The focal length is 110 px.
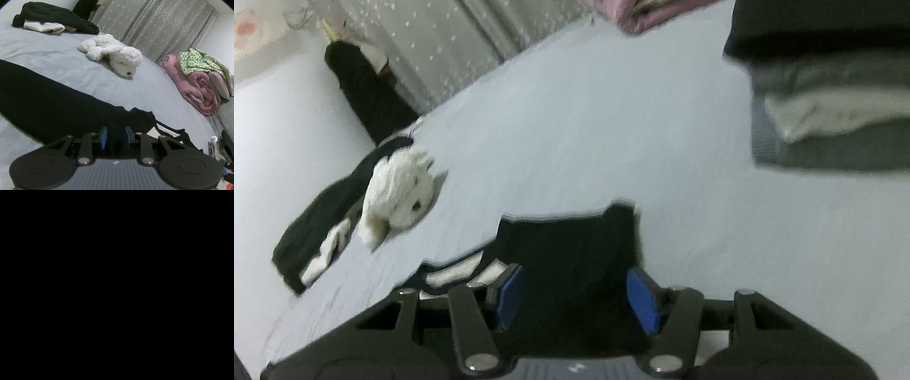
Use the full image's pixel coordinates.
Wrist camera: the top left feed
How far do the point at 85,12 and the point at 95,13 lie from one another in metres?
0.23

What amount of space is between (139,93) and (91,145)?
0.32 metres

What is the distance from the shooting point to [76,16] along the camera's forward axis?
52.0 centimetres

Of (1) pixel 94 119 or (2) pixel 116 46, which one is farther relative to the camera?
(2) pixel 116 46

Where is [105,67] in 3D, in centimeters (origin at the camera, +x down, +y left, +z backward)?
(-12.9, 3.8, -38.2)

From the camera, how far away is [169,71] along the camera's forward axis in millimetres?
1106

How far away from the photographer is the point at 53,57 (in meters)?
0.27

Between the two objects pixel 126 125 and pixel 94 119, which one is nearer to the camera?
pixel 94 119

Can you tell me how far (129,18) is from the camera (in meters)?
1.68

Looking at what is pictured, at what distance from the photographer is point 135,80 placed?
0.45 m

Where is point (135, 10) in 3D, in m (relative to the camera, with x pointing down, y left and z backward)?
(-1.840, -0.390, -1.547)

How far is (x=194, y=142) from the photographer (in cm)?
34.4

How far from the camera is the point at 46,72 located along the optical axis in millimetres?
212

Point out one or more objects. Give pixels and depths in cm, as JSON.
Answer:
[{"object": "bed", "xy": [61, 61], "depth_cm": 27.3}, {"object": "star-patterned grey curtain", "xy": [146, 26], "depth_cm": 171.8}, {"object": "black garment", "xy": [44, 99], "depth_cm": 15.5}]

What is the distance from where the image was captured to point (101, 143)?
91 millimetres

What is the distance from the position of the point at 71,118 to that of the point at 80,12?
2.38 meters

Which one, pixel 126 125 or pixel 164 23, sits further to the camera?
pixel 164 23

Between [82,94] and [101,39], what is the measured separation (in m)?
0.35
